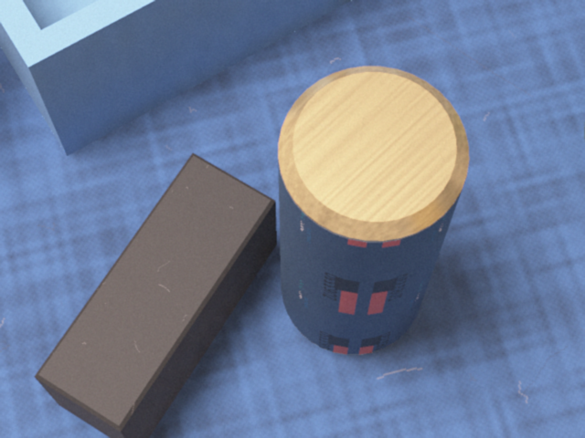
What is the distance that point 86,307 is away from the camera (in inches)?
15.84

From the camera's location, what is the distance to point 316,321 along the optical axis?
0.414 metres

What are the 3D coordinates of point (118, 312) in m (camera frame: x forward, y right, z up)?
(0.402, -0.058, -0.031)

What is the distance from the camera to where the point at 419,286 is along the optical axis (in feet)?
1.267

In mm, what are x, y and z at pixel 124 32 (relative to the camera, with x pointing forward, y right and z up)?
(420, -59, 65)

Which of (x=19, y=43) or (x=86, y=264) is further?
(x=86, y=264)

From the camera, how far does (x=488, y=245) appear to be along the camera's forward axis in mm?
461

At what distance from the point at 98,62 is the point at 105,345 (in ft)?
0.335

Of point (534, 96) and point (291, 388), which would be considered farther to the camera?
point (534, 96)

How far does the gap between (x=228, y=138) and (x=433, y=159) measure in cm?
16.3

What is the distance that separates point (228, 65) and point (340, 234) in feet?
0.585

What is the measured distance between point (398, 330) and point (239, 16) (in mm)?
133

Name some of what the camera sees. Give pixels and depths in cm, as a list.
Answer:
- block [162, 302]: 40.3 cm

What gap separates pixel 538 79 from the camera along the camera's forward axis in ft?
1.596

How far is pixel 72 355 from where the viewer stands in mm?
396

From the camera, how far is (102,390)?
0.392 metres

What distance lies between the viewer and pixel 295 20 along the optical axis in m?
0.486

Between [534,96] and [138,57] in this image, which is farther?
[534,96]
